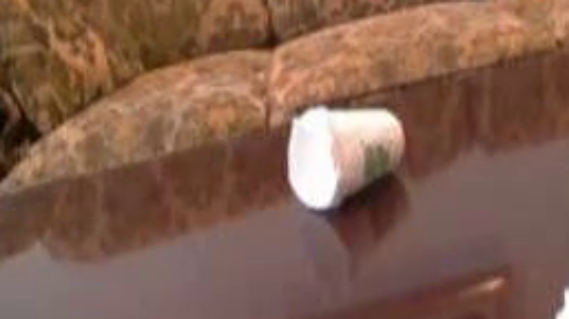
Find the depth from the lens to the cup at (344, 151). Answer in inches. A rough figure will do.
~25 inches
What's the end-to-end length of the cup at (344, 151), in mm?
~109 millimetres
